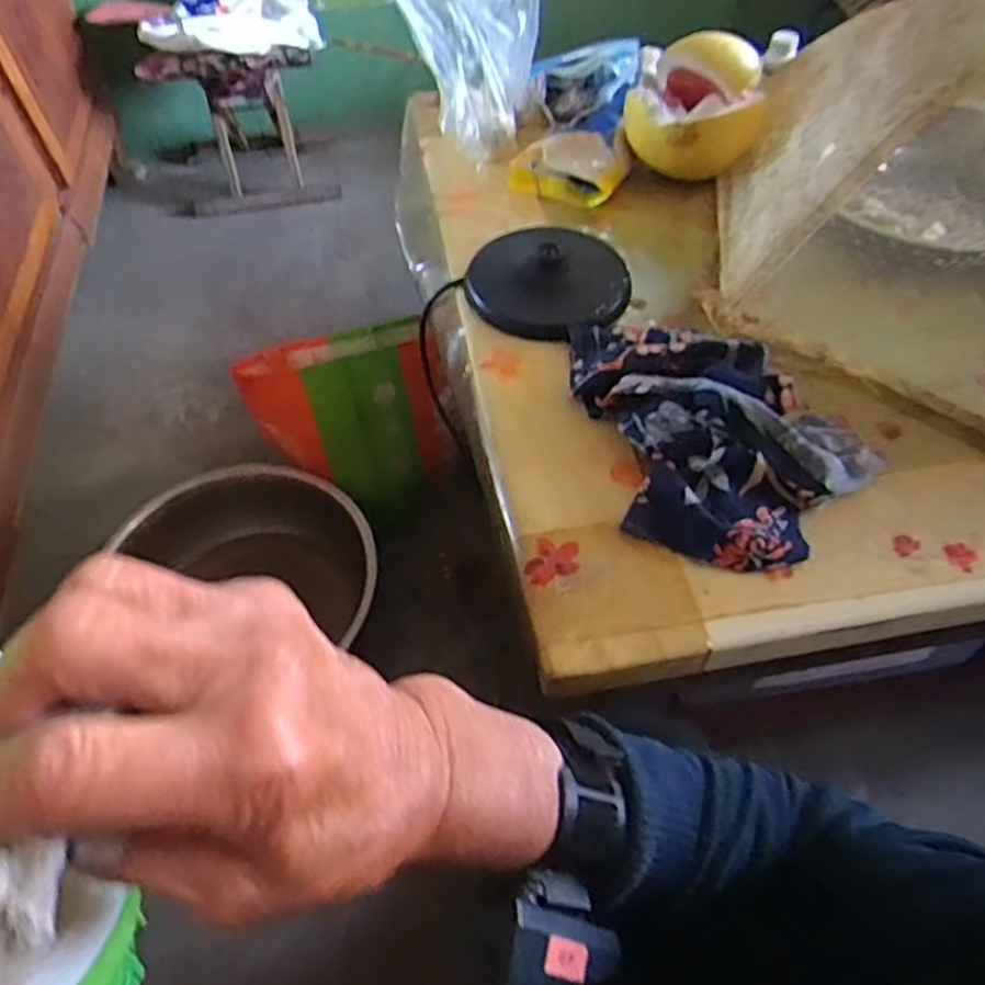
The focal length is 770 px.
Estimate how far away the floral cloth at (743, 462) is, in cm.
59.3
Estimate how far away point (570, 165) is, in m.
0.794
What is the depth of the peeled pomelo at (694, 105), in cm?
78.6
